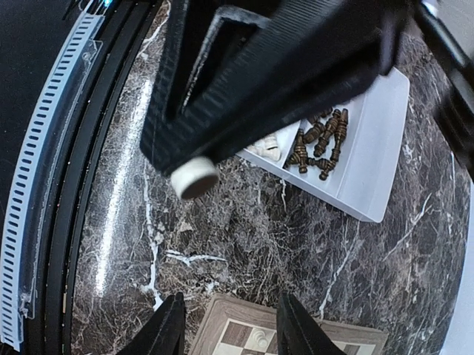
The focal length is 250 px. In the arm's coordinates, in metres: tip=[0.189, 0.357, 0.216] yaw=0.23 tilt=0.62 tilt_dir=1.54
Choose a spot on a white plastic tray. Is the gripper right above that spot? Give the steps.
White plastic tray: at (358, 186)
Spot straight below the gripper: (200, 247)
Gap right in the image ≈ 0.222 m
Gap up in the image ≈ 0.075 m
Image right, in the arm's axes = (cos(yaw), sin(yaw)) = (cos(0.23), sin(0.23)) = (0.974, 0.228)
Image up, in the arm's axes = (-sin(yaw), cos(yaw)) = (-0.228, 0.974)
Move = gap right * image right + gap up * image up = 0.222 * (0.974, 0.228) + 0.075 * (-0.228, 0.974) = (0.199, 0.124) m
Target = tip + move = (0.189, 0.357) + (0.199, 0.124) = (0.388, 0.481) m
Distance to move = sqrt(0.199^2 + 0.124^2) = 0.234 m
Lined up (within 0.02 m)? 0.234 >= 0.02, so no
